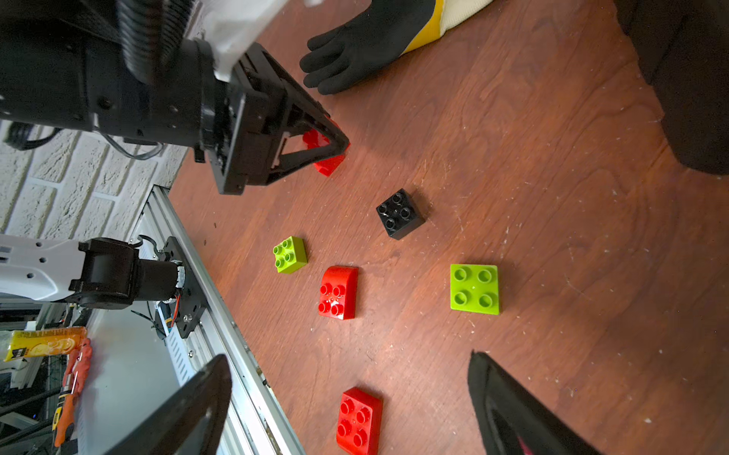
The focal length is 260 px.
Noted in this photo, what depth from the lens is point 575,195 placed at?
177 millimetres

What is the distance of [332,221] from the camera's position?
0.292m

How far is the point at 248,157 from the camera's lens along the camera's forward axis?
0.521 ft

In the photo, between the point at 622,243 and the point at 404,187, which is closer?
the point at 622,243

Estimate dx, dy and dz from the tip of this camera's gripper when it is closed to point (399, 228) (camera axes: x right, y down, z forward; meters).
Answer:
(0.042, -0.046, 0.131)

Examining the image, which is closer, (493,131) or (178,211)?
(493,131)

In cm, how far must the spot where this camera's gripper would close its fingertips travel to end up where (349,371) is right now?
17.1

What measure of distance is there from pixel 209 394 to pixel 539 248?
0.209 meters

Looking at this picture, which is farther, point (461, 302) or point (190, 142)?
point (461, 302)

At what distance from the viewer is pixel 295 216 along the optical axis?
0.328 metres

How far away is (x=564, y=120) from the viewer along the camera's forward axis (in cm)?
18.8

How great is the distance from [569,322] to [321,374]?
0.214 meters

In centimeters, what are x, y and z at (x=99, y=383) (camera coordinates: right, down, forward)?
(-53.9, 32.0, 54.5)

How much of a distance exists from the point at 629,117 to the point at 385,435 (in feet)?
0.931

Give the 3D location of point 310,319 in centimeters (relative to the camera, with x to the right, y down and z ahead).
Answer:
(-4.6, 9.9, 28.4)

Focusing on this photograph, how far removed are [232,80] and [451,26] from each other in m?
0.227

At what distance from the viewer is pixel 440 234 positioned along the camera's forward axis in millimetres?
223

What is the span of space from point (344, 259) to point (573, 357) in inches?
7.55

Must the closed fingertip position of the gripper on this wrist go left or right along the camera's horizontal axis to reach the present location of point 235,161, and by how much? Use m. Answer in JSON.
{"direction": "left", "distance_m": 0.072}

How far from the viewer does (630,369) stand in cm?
14.8

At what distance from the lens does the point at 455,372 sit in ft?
0.641

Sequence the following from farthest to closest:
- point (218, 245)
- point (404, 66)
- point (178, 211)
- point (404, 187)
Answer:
1. point (178, 211)
2. point (218, 245)
3. point (404, 66)
4. point (404, 187)

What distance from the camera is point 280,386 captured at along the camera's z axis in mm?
288

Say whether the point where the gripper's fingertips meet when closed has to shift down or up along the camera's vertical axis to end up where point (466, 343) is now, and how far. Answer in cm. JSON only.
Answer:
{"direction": "down", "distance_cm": 3.5}

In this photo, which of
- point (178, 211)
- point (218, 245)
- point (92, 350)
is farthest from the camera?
point (92, 350)

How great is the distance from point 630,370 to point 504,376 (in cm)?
14.0

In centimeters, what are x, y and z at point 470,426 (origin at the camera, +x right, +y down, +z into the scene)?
(8.6, 13.7, 18.3)
